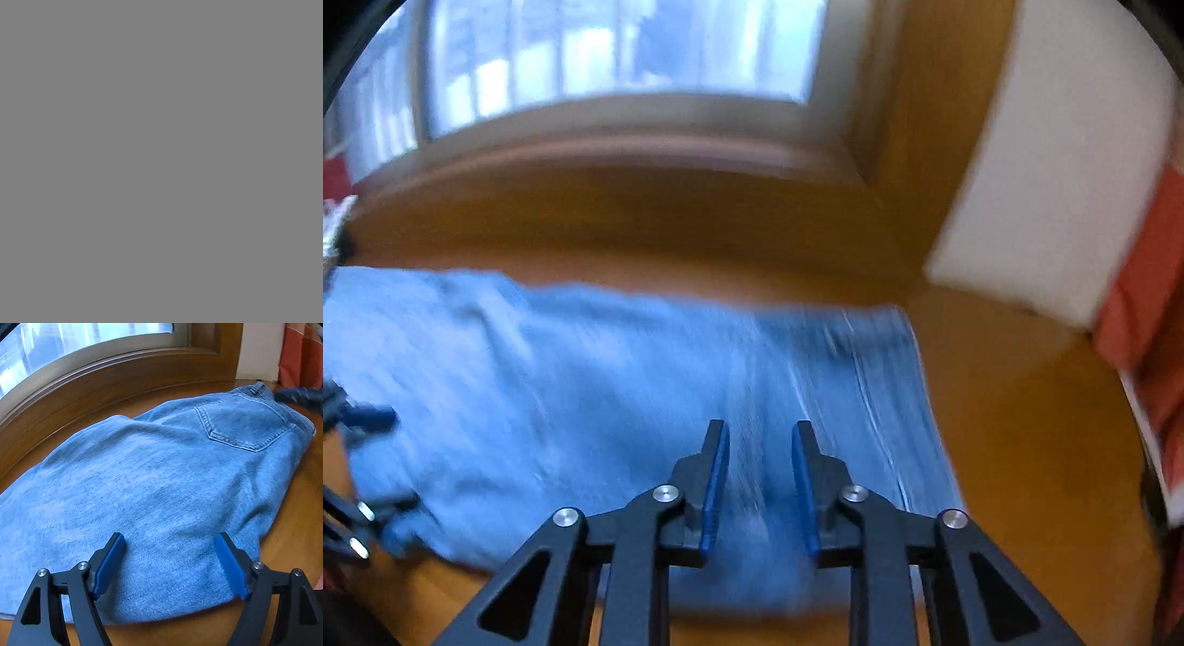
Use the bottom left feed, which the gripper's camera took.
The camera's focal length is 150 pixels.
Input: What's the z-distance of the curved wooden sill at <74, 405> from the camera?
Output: 23.2cm from the camera.
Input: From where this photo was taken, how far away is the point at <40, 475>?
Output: 16.2cm or so.
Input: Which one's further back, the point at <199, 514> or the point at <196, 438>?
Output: Looks like the point at <196, 438>.
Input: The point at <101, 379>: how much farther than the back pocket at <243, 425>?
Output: Around 5.1cm, I think.
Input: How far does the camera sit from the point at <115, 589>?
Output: It's roughly 9.5cm from the lens.
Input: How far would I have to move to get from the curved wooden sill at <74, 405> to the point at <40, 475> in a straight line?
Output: That's roughly 15.5cm.
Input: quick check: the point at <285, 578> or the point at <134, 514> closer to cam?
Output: Should be the point at <285, 578>.
